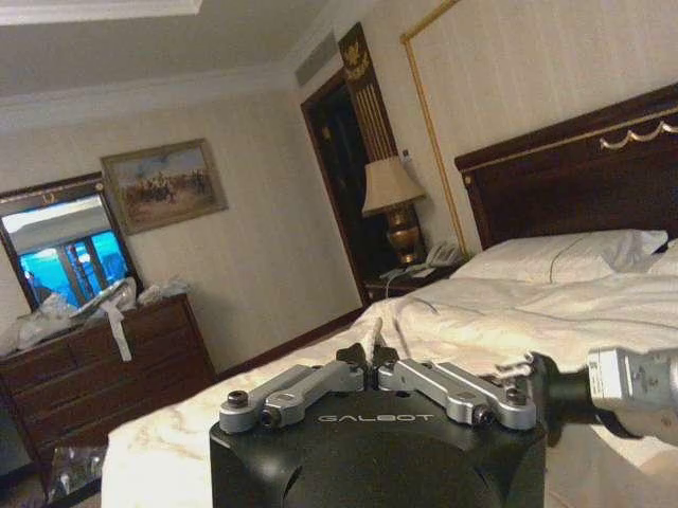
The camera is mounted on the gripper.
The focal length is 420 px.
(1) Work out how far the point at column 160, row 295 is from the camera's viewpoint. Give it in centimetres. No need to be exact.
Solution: About 291 centimetres.
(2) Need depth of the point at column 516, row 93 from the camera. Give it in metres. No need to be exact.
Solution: Around 2.07 metres.
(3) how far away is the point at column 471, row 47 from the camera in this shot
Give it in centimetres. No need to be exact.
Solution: The point at column 471, row 47 sits about 219 centimetres away.
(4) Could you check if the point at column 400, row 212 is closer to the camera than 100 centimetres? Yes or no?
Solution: no
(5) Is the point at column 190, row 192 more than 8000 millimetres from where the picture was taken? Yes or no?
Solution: no
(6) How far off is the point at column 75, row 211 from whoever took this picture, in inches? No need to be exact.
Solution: About 119 inches from the camera.
